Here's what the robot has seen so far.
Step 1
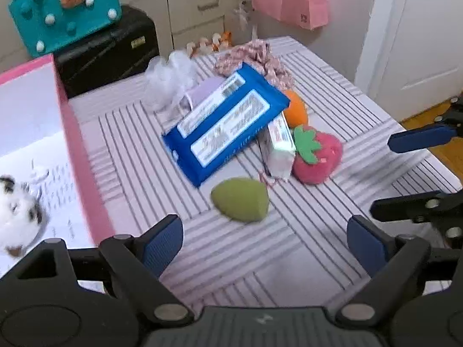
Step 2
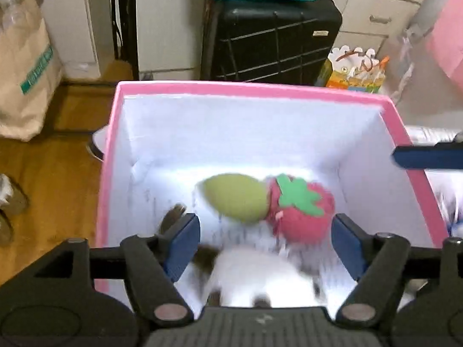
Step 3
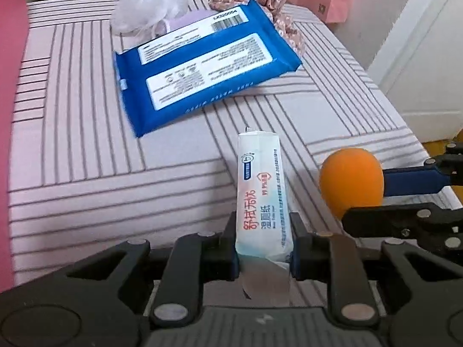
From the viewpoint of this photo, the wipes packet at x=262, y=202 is 128 mm away.
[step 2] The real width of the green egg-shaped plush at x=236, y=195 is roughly 37 mm.
